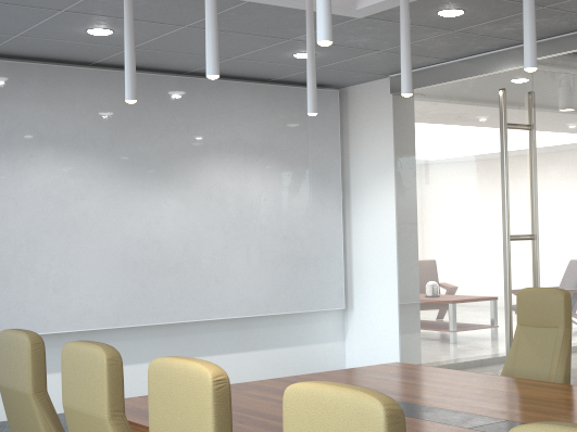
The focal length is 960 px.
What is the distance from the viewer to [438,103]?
9699mm

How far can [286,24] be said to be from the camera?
780cm

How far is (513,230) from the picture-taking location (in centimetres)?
885

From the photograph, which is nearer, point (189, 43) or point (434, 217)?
point (189, 43)

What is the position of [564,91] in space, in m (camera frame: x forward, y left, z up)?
(8.33, -2.42, 1.10)

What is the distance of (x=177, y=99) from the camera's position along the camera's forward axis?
9.80m

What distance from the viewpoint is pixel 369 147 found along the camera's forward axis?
10684 mm

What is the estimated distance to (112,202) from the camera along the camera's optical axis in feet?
30.8

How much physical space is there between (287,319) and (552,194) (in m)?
3.51

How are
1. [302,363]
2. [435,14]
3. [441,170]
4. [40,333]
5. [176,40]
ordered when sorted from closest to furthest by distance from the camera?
1. [435,14]
2. [176,40]
3. [40,333]
4. [441,170]
5. [302,363]

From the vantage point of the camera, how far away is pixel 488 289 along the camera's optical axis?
9.12 m

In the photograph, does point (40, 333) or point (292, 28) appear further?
point (40, 333)

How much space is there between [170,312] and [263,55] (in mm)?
2684

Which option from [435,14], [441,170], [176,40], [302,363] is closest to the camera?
[435,14]

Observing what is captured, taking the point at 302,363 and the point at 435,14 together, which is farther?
the point at 302,363

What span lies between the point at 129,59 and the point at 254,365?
17.1ft

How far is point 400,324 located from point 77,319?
3.33 meters

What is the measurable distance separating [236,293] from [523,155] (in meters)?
3.31

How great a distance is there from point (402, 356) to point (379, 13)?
4.14 meters

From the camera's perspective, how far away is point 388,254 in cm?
1043

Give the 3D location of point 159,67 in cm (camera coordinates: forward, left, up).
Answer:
(967, 126, 146)

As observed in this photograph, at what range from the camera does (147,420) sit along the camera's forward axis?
483cm

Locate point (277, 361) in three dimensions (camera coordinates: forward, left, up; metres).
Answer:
(10.57, 0.12, -1.60)
